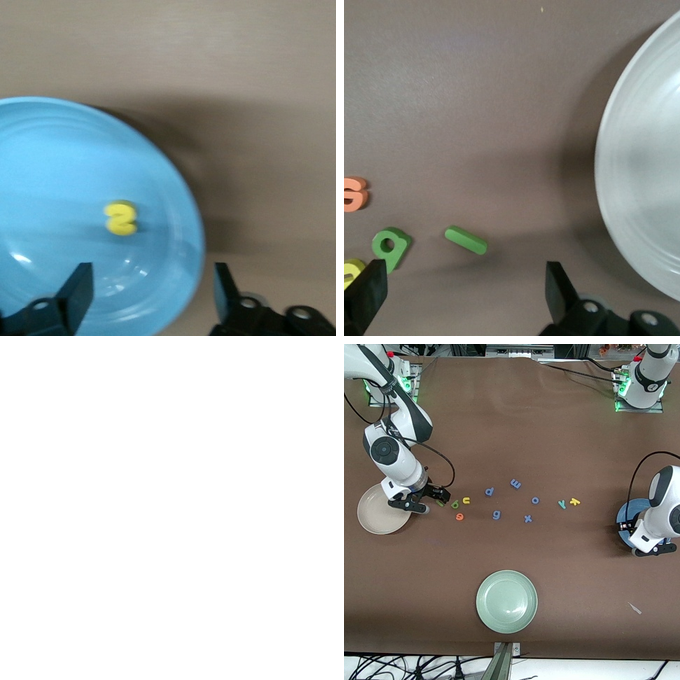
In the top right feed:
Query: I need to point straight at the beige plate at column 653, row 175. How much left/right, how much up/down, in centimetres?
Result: Go 12.3 centimeters right and 5.3 centimeters up.
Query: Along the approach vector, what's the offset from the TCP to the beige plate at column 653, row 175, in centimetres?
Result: Estimated 2.2 centimeters.
